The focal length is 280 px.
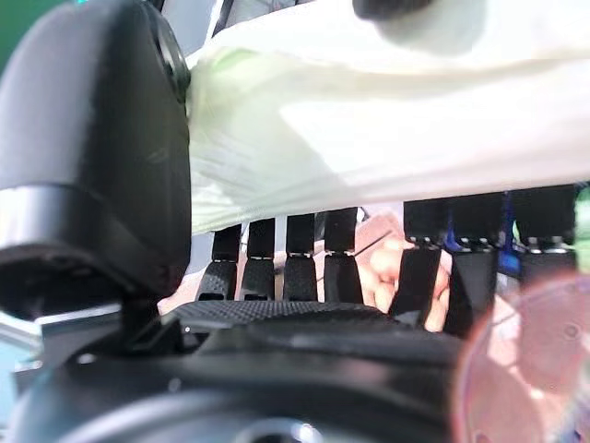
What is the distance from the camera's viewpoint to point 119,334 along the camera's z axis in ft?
0.162

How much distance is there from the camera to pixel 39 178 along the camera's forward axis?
0.043 metres

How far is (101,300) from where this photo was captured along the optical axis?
0.051 meters

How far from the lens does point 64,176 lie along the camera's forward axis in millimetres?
43

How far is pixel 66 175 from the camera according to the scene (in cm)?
4.3

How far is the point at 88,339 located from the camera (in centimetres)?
4.8

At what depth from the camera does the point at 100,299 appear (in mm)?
51

